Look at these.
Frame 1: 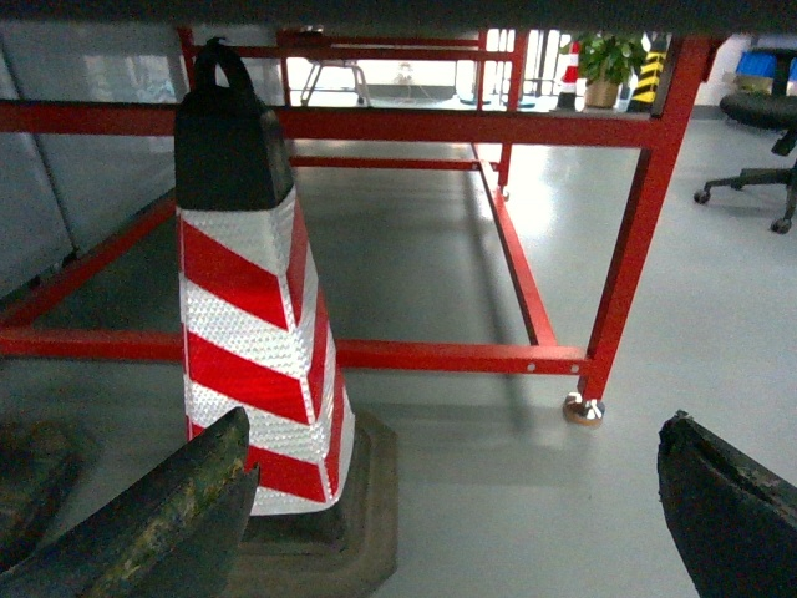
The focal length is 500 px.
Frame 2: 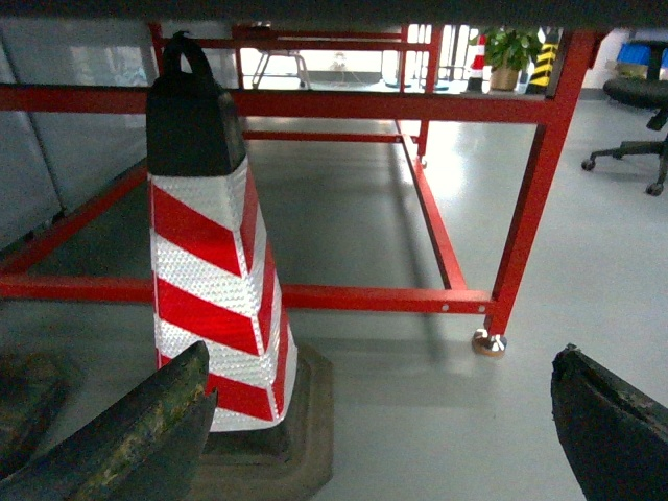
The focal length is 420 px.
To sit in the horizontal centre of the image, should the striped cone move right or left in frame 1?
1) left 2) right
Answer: 2
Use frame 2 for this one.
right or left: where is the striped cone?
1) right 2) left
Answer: 2
